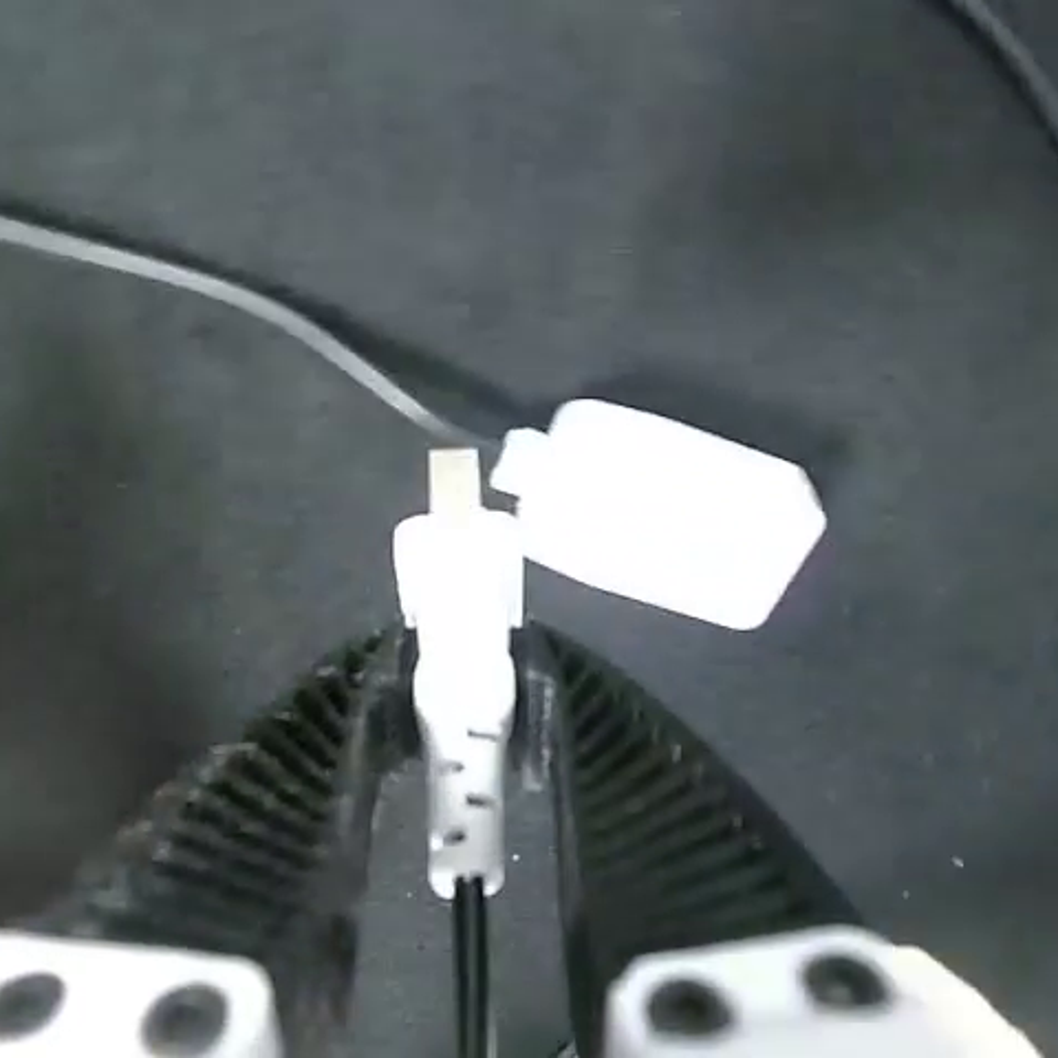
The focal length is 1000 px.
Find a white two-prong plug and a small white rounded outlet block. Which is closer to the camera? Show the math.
White two-prong plug: pixel (457, 578), depth ~ 11.7 cm
Small white rounded outlet block: pixel (671, 514), depth ~ 17.8 cm
Compare the depths: 11.7 < 17.8
Closer to the camera: white two-prong plug
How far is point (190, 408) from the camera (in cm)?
19.1
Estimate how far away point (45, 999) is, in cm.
7.5
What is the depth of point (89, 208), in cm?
17.2
